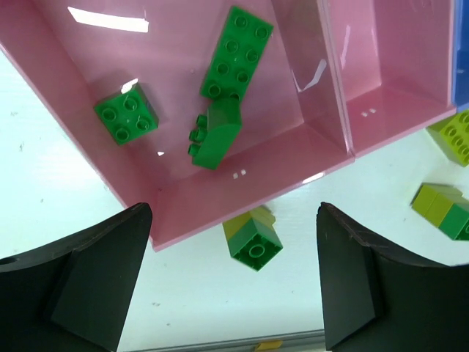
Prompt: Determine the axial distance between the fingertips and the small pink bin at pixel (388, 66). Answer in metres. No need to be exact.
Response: 0.13 metres.

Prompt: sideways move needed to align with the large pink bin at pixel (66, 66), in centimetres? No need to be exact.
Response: 10 centimetres left.

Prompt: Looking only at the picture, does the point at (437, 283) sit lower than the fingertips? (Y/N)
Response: Y.

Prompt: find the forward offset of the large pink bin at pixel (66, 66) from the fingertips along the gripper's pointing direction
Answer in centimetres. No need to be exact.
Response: 9 centimetres.

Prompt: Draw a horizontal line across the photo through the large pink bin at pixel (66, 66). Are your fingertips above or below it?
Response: Below.

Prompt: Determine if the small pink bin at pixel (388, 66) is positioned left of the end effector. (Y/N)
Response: N.

